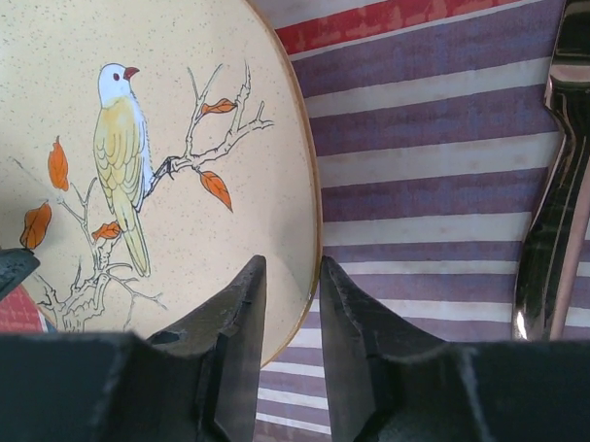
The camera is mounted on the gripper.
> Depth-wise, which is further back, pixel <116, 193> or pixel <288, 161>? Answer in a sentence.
In this photo, of pixel <116, 193> and pixel <288, 161>, the more distant one is pixel <116, 193>.
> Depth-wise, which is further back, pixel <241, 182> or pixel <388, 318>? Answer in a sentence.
In this photo, of pixel <241, 182> and pixel <388, 318>, the more distant one is pixel <241, 182>.
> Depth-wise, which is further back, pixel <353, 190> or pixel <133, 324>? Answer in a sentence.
In this photo, of pixel <353, 190> and pixel <133, 324>, the more distant one is pixel <133, 324>.
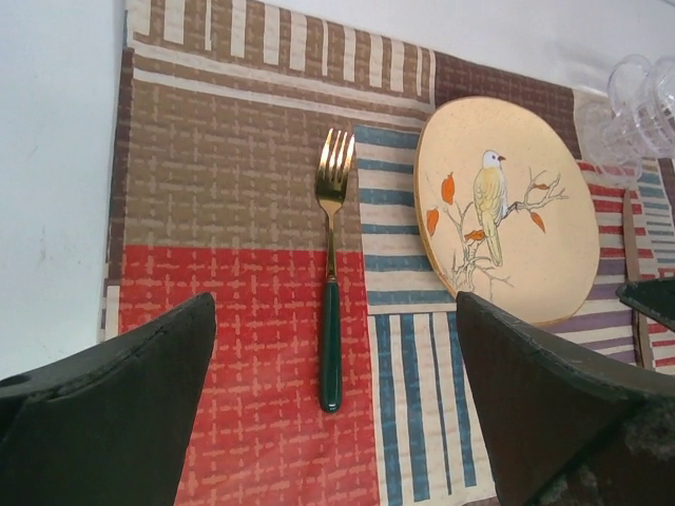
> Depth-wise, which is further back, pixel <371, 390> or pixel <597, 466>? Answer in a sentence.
In this photo, of pixel <371, 390> and pixel <597, 466>, the more distant one is pixel <371, 390>.
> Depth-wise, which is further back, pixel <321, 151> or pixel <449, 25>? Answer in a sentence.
In this photo, of pixel <321, 151> and pixel <449, 25>, the more distant one is pixel <449, 25>.
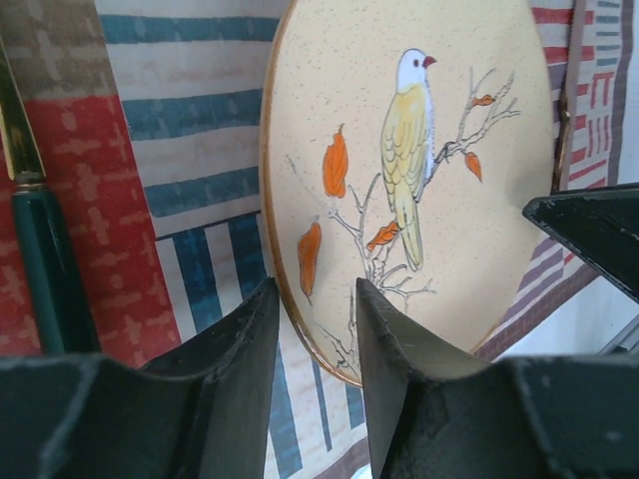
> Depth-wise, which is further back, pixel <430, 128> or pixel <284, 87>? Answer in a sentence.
In this photo, of pixel <430, 128> and pixel <284, 87>, the more distant one is pixel <430, 128>.
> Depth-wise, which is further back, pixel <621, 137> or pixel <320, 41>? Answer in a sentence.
In this photo, of pixel <621, 137> and pixel <320, 41>, the more distant one is pixel <621, 137>.
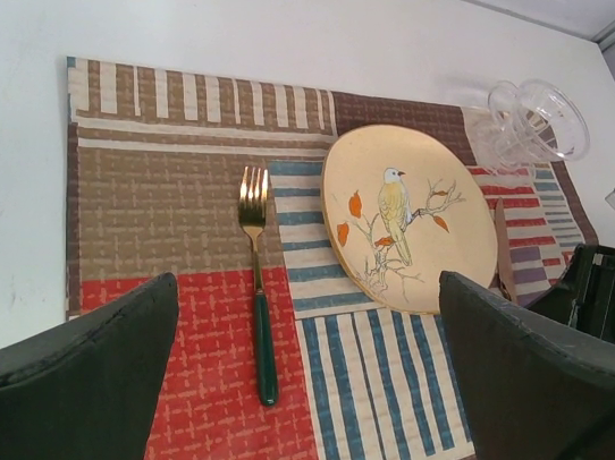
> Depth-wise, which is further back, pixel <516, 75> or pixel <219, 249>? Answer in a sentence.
In this photo, of pixel <516, 75> and pixel <219, 249>, the more distant one is pixel <516, 75>.
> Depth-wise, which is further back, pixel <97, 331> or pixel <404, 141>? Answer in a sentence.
In this photo, of pixel <97, 331> and pixel <404, 141>, the more distant one is pixel <404, 141>.
